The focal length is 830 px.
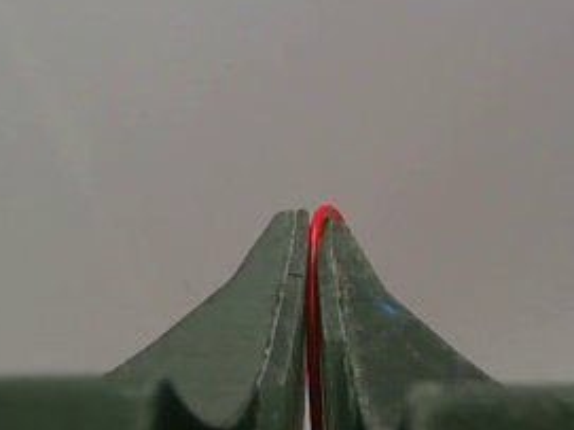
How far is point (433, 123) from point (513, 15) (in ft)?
0.295

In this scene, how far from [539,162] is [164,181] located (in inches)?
10.47

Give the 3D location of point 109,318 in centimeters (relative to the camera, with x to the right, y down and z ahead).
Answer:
(-12.3, 7.1, 59.5)

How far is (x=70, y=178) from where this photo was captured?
539mm

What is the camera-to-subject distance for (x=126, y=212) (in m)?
0.557

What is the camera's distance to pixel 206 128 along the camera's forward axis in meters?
0.538

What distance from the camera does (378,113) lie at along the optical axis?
0.553 meters

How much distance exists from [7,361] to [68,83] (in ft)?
0.696

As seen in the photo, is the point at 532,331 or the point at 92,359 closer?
the point at 92,359

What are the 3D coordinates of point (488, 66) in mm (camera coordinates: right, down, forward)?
(136, -100, 550)

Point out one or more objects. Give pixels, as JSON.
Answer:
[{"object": "single red cable", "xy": [316, 255]}]

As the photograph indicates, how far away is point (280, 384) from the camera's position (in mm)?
80

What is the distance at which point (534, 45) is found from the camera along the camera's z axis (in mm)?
549

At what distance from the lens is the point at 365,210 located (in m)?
0.587

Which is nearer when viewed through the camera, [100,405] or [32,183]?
[100,405]

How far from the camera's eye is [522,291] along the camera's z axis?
644 millimetres

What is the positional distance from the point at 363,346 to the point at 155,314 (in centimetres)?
52.4

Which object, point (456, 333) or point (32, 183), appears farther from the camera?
point (456, 333)
